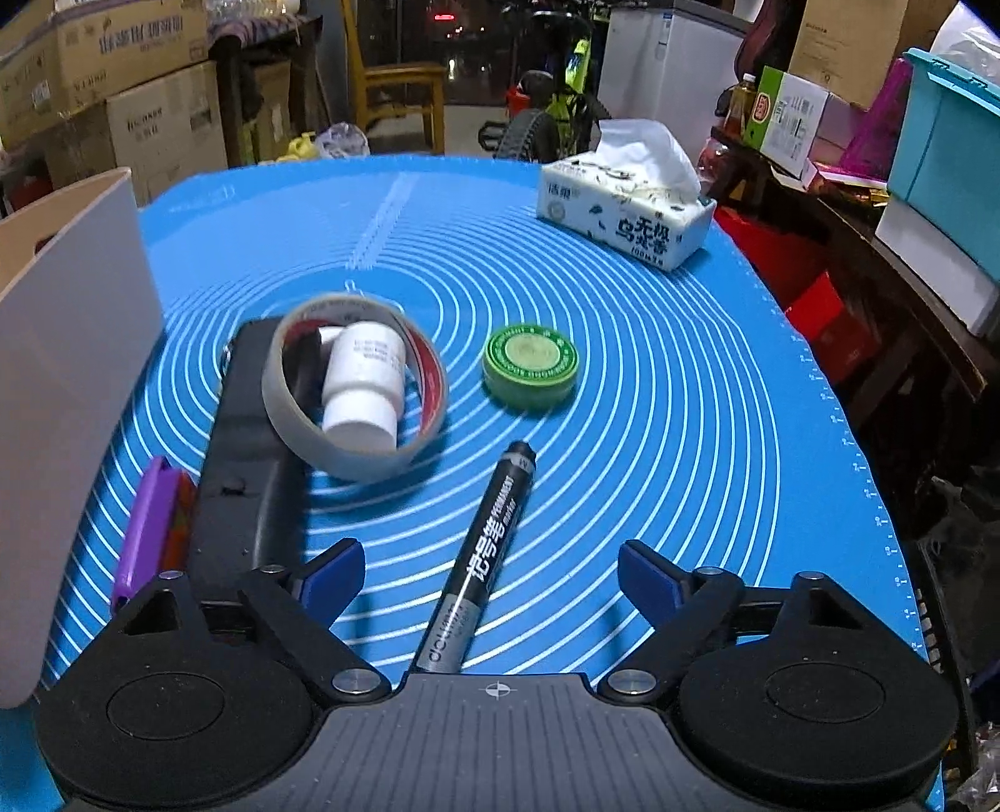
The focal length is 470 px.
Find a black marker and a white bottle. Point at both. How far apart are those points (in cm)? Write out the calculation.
Black marker: pixel (485, 563), depth ≈ 16.5 cm
White bottle: pixel (363, 388), depth ≈ 19.1 cm
Difference in the image plane ≈ 8.4 cm
Depth difference = 19.1 - 16.5 = 2.6 cm
Straight-line distance = √(difference in the image plane² + depth difference²) = √(8.4² + 2.6²) = 8.8 cm
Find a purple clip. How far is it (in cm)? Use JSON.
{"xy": [147, 525], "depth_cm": 13.5}
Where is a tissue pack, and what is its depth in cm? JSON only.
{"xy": [625, 213], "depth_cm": 32.7}
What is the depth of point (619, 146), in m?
0.358
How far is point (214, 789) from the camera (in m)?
0.032
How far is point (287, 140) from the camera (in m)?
1.278
